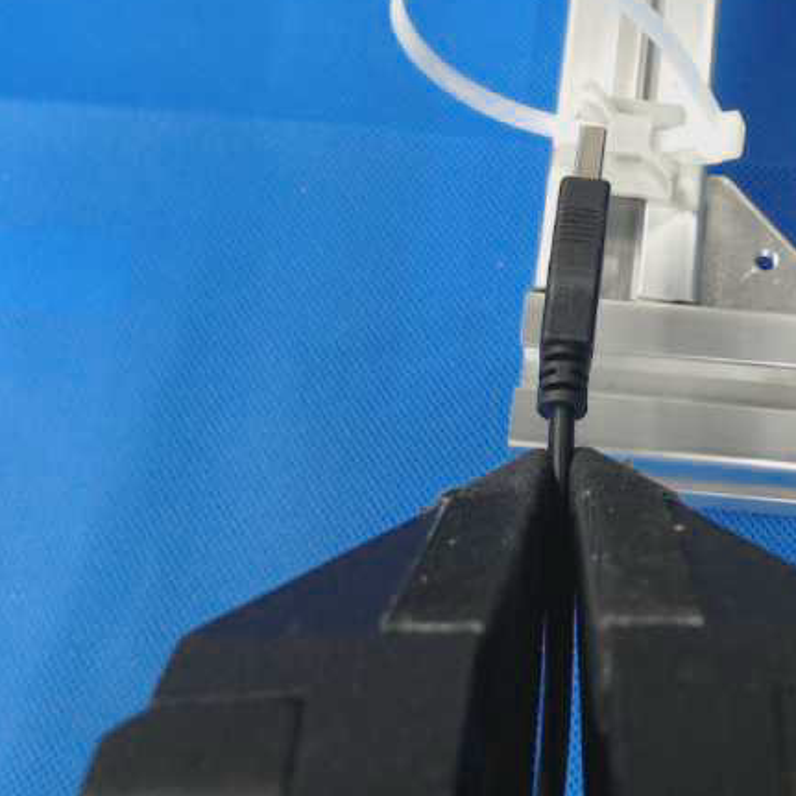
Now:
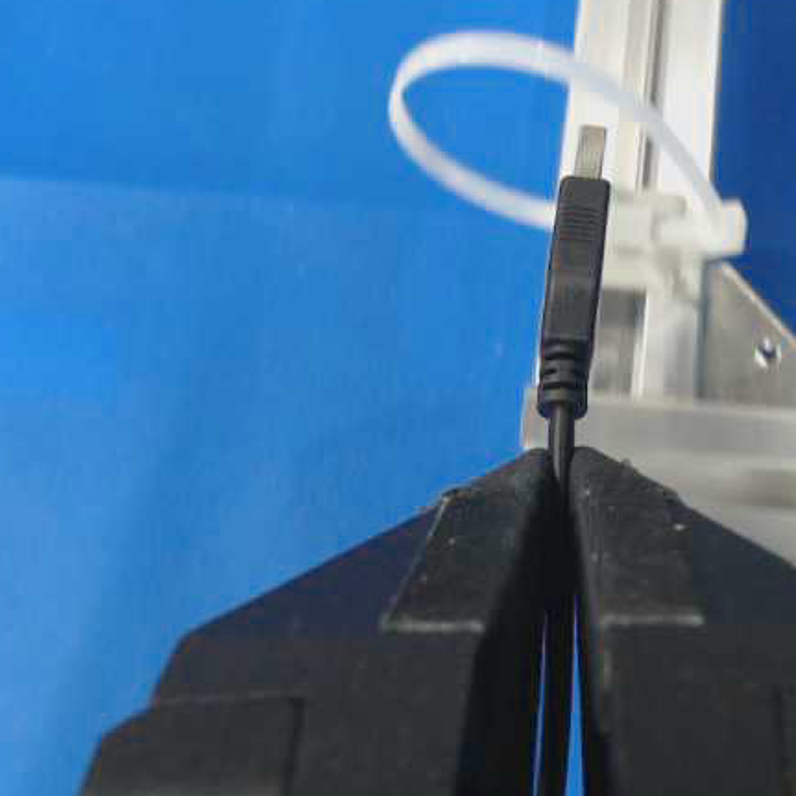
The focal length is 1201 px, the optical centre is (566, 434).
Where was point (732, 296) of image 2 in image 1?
[731, 205]
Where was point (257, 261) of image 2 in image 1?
[257, 179]
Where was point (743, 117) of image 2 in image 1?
[741, 32]
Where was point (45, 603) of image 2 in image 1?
[52, 516]
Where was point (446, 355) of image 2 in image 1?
[446, 270]
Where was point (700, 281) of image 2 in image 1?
[699, 190]
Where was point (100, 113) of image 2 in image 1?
[97, 34]
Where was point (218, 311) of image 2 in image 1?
[219, 229]
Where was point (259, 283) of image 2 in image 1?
[259, 201]
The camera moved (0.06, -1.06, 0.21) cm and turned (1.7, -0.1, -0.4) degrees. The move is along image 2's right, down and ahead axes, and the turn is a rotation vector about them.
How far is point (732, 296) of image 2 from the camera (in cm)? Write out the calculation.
Match in image 1: (731, 205)
Lens distortion: small
With the camera's turn undone = (731, 205) rotated by (-1.7, 0.1, 0.4) degrees = (734, 243)
Parallax in y = 243 - 296 = -53 px
Pixels from centre = 243 - 434 = -191 px
Depth = (focal length * move down - pixels from centre * move ahead) / parallax = (1201 * (-1.06) - (-191) * 0.21) / (-53) = (-1273.06 - (-40.11)) / (-53) = -1232.95 / (-53) = 23.3 cm
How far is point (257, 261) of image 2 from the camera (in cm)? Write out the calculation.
Match in image 1: (257, 179)
Lens distortion: small
With the camera's turn undone = (257, 179) rotated by (-1.7, 0.1, 0.4) degrees = (263, 214)
Parallax in y = 214 - 261 = -47 px
Pixels from centre = 214 - 434 = -220 px
Depth = (focal length * move down - pixels from centre * move ahead) / parallax = (1201 * (-1.06) - (-220) * 0.21) / (-47) = (-1273.06 - (-46.2)) / (-47) = -1226.86 / (-47) = 26.1 cm
